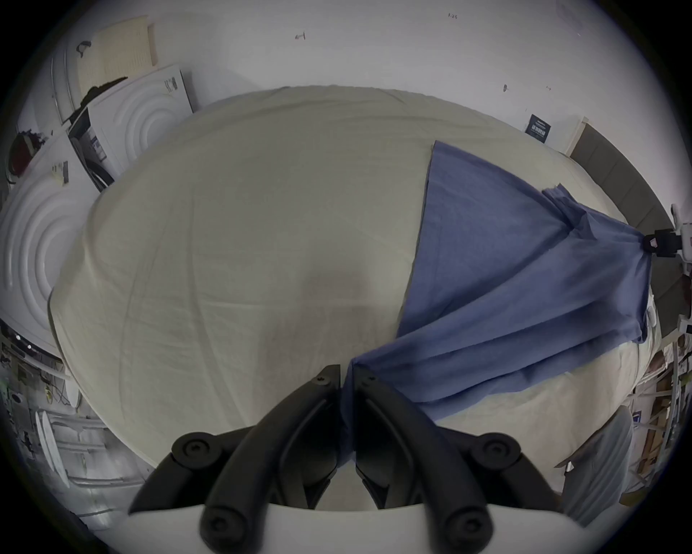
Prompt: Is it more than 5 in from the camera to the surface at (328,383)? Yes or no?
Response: No

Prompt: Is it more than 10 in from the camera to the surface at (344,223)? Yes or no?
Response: No

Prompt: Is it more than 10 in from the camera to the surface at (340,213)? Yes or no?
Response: No

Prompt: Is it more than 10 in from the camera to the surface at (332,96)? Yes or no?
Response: Yes

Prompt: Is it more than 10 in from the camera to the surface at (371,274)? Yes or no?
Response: No

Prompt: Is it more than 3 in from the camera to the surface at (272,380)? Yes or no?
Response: Yes

